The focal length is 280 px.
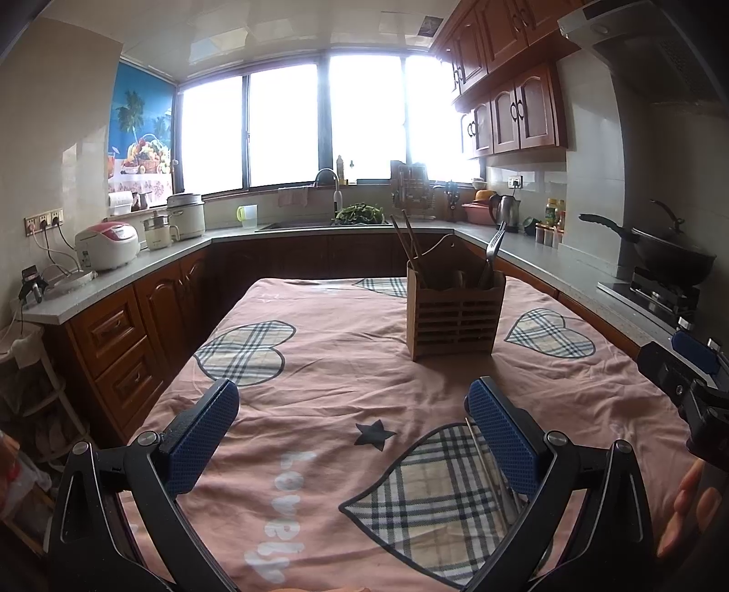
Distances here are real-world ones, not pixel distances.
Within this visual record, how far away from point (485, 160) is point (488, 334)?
86.10 inches

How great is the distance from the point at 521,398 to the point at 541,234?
116.9cm

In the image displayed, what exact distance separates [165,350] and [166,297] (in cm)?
24.9

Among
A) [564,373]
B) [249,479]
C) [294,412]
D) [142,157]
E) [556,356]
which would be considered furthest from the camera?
[142,157]

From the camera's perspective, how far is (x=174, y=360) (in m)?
1.157

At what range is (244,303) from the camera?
65.9cm

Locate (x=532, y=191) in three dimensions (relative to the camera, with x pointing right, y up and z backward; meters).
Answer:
(1.147, 0.681, -1.414)

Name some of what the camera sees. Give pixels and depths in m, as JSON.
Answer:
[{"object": "wooden utensil holder", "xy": [455, 314], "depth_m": 0.403}, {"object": "pink-clothed tabletop", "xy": [328, 363], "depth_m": 0.420}]

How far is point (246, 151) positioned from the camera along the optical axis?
2019mm

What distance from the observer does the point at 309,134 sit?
2.002 m

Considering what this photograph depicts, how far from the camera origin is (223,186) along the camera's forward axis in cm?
212.7

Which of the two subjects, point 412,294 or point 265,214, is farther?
point 265,214

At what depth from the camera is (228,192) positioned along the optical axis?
208.9 cm

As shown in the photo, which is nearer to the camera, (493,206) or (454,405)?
(454,405)

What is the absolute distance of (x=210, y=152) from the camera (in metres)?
2.017

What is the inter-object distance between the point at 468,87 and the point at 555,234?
3.416 feet

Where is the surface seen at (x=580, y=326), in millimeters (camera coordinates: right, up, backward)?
(500, -61, -459)

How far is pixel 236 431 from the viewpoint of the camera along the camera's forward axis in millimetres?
286
